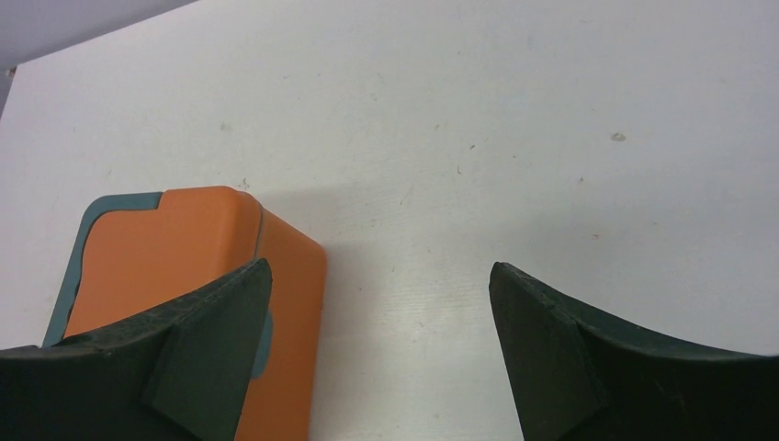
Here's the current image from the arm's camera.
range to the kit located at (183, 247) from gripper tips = 7.1 in.
